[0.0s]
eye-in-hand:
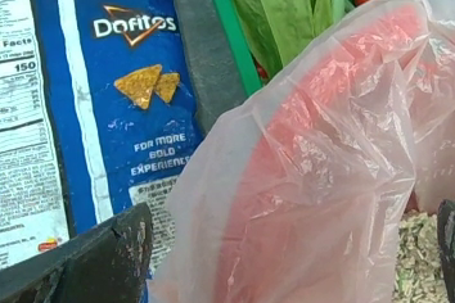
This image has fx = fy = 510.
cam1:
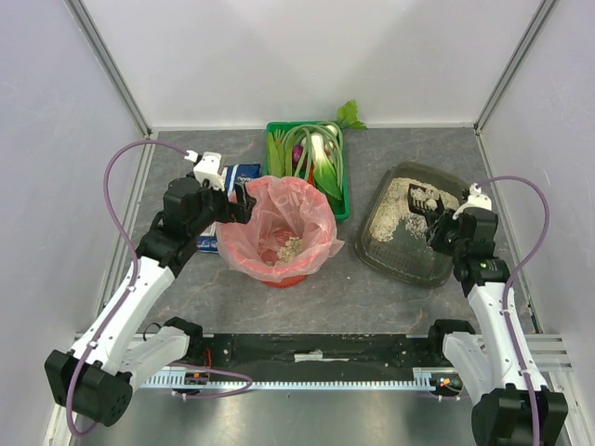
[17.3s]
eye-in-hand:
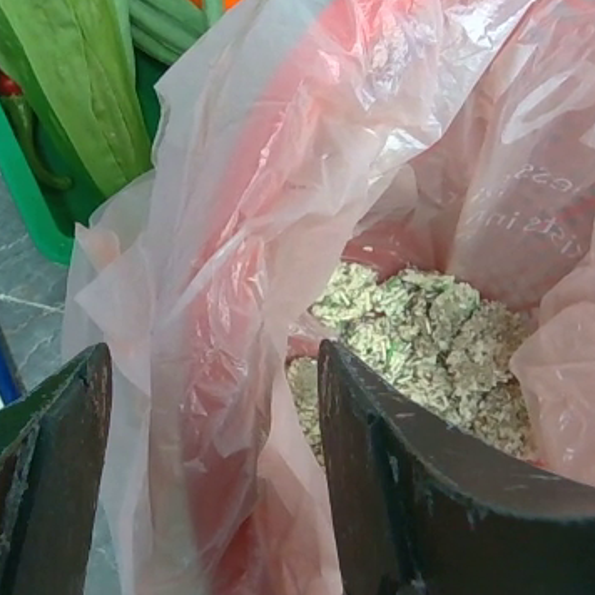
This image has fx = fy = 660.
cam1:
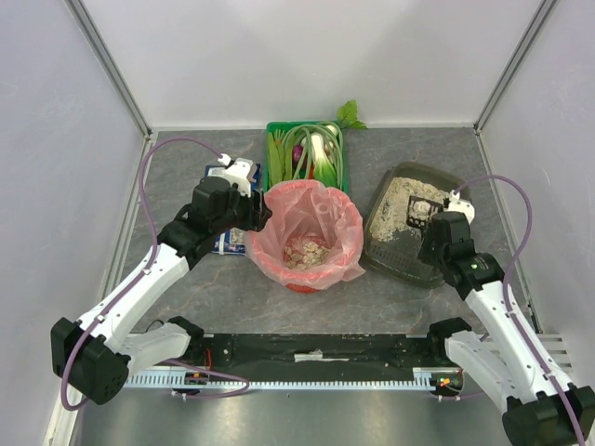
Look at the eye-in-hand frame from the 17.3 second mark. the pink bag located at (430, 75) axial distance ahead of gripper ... 59 mm
